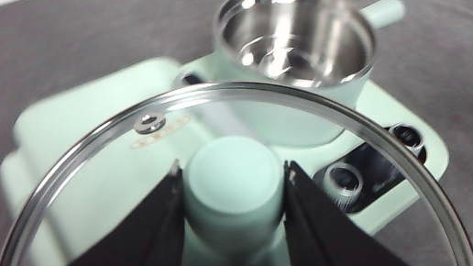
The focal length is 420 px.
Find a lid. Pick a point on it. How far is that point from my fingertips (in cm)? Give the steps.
Where the fingertips would meet: at (237, 178), depth ≈ 12.3 cm
Lid: at (202, 170), depth ≈ 11.4 cm
Ahead = object depth - fingertip depth = 11.4 - 12.3 = -0.9 cm
Right of the fingertips ≈ -1.0 cm
Down from the fingertips ≈ -0.5 cm
Total distance = sqrt(ahead^2 + right^2 + down^2) = sqrt((-0.9)^2 + (-1.0)^2 + (-0.5)^2) = 1.4 cm
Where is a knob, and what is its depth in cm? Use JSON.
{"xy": [342, 179], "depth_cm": 35.9}
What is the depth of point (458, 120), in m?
0.516
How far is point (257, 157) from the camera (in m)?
0.117
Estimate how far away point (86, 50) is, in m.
0.563
